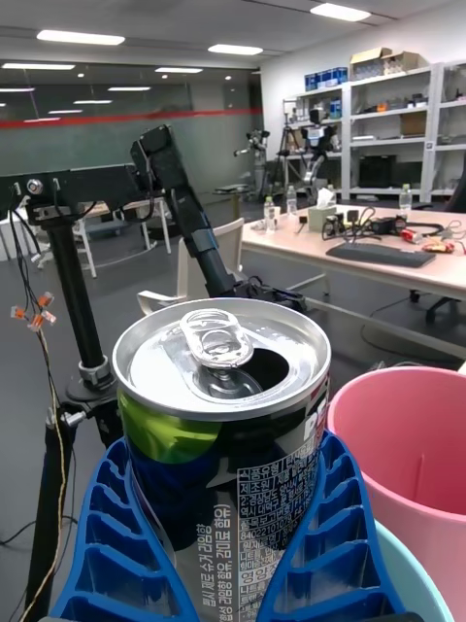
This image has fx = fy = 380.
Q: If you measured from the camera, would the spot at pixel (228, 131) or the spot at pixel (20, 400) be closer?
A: the spot at pixel (20, 400)
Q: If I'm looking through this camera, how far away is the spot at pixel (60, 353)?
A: 2.84 metres
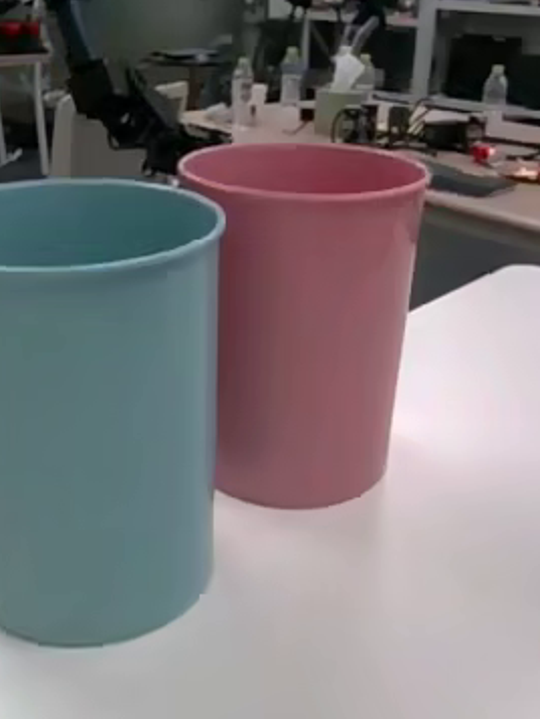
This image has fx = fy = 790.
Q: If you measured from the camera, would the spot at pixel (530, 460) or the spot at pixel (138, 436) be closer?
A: the spot at pixel (138, 436)
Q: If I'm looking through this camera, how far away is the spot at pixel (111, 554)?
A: 0.41 metres
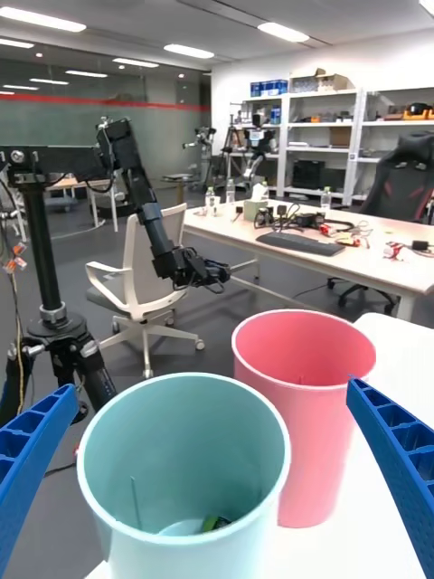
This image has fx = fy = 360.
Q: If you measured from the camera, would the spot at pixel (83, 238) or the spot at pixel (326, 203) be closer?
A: the spot at pixel (326, 203)
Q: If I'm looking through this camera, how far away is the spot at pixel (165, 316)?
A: 2.53 metres
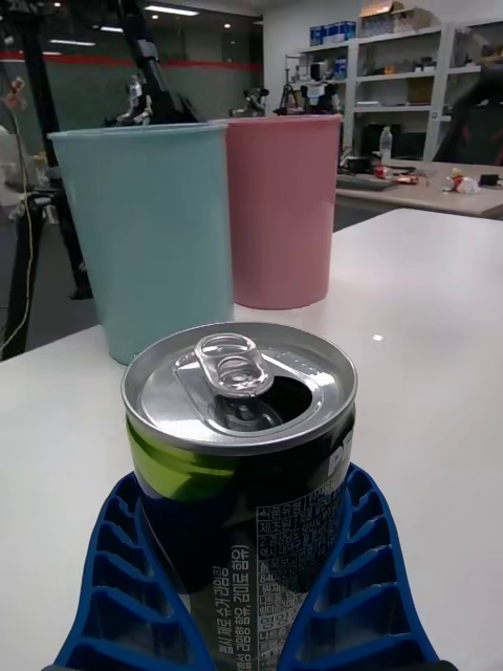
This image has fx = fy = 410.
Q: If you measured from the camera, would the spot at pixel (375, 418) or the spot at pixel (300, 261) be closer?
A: the spot at pixel (375, 418)
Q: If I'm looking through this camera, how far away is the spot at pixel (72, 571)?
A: 0.24 metres
